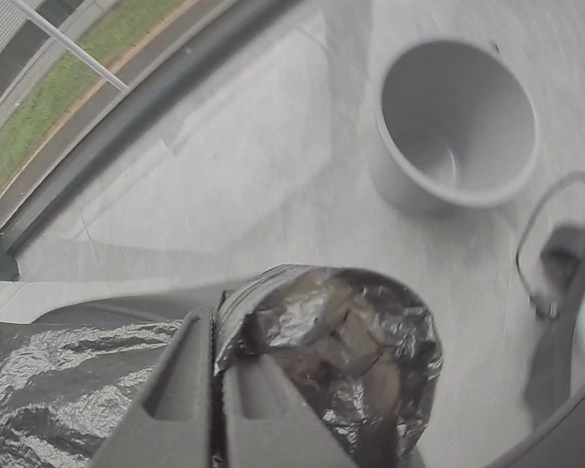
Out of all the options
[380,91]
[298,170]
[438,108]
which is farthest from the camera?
[298,170]

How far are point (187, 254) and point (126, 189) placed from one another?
0.825 ft

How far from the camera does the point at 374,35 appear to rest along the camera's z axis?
22.45 inches

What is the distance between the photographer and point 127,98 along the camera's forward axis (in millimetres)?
581

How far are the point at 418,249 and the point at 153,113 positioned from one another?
2.238 feet

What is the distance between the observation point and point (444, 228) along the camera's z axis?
1.728 feet

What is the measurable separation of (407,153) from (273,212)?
11.28 inches

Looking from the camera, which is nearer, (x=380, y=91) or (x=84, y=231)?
(x=380, y=91)

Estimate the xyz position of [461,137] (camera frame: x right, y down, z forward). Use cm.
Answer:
(30.6, -15.0, 45.7)

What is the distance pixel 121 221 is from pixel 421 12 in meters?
0.942

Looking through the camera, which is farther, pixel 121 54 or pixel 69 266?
pixel 69 266

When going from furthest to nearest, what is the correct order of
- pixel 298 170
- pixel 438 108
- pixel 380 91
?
1. pixel 298 170
2. pixel 438 108
3. pixel 380 91

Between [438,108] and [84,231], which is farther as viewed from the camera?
[84,231]

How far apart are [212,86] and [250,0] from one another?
267mm

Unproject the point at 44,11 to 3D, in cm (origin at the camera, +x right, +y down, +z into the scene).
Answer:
(-43.9, -39.6, 26.5)

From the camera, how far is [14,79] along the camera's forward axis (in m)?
0.320

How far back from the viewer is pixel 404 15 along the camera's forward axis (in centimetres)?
56.4

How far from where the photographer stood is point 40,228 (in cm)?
63.8

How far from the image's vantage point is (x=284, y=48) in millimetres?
596

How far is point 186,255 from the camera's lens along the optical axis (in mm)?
589

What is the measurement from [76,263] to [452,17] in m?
1.200

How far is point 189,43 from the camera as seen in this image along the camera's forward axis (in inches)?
22.59

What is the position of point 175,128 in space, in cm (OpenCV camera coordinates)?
(-28.9, -26.1, 62.0)
